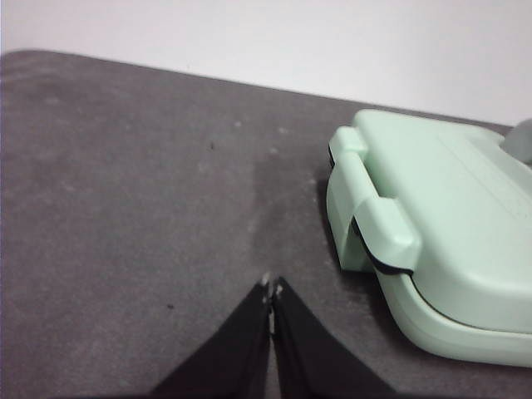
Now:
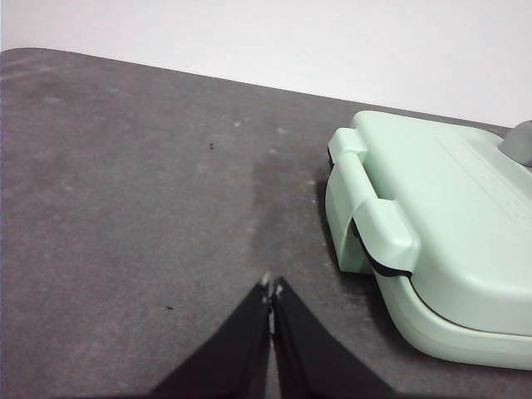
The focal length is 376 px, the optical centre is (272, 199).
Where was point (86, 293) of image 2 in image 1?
[87, 292]
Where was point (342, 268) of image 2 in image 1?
[343, 267]
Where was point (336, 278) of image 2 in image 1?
[337, 277]
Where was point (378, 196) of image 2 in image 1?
[379, 195]
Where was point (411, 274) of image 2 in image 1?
[412, 272]
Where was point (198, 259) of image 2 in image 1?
[198, 258]
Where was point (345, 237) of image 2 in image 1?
[346, 235]
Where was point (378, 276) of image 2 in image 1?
[379, 274]
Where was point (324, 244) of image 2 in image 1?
[325, 243]
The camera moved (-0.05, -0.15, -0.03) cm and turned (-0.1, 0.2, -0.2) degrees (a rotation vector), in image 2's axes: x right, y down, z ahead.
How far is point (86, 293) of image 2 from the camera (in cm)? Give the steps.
Same point in image 1: (87, 292)
Lens distortion: small
Corrected for the turn = (87, 292) rotated by (0.1, -0.2, 0.2) degrees = (85, 291)
Disparity in y = 291 − 293 = -2 px, too small to triangulate
Depth by eye ≈ 24.5 cm
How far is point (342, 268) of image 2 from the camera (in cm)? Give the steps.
Same point in image 1: (343, 267)
Lens distortion: small
Corrected for the turn = (343, 267) rotated by (0.1, -0.2, 0.2) degrees = (341, 267)
Disparity in x = 341 − 342 = -1 px, too small to triangulate
Depth by eye ≈ 30.3 cm
